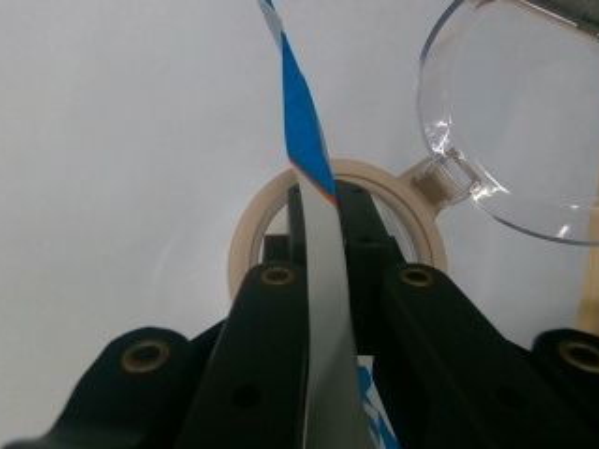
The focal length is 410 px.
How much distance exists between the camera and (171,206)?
8.98 inches

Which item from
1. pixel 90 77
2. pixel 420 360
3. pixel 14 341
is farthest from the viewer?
pixel 90 77

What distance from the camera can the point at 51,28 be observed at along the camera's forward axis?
9.20 inches

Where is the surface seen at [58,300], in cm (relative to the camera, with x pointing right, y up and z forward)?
(-12.5, -3.9, 21.0)

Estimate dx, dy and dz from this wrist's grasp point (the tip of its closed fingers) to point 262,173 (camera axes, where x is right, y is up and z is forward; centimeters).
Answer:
(-2.6, 2.6, 13.3)

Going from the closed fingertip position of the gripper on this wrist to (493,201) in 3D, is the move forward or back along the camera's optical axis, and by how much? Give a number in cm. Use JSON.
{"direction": "forward", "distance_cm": 2.7}

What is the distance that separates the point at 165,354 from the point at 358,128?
0.220 meters

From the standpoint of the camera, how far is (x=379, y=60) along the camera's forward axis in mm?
269

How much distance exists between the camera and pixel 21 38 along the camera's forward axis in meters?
0.230

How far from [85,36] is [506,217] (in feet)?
0.803

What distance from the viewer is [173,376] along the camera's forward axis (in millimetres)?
58

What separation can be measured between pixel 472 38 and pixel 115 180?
0.256 metres

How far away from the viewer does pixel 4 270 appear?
0.208 meters

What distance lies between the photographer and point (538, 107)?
28.4cm

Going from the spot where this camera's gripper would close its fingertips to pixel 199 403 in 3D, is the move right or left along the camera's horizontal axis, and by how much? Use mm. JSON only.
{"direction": "left", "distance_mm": 17}

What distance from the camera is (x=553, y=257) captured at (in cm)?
26.7

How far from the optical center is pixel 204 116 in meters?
0.241

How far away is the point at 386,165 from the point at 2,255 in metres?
0.221

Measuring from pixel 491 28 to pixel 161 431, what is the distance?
0.329 meters

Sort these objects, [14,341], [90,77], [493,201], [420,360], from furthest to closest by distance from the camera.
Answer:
1. [90,77]
2. [14,341]
3. [493,201]
4. [420,360]

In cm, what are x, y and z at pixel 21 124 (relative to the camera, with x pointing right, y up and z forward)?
(-15.3, 5.5, 22.2)

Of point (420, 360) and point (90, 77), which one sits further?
point (90, 77)

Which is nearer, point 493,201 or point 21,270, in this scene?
point 493,201

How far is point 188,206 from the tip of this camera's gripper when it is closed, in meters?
0.140

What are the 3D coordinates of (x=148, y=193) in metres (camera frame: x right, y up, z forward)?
(-0.085, 0.017, 0.227)

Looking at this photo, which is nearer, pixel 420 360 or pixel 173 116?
pixel 420 360

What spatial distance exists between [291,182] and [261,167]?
110mm
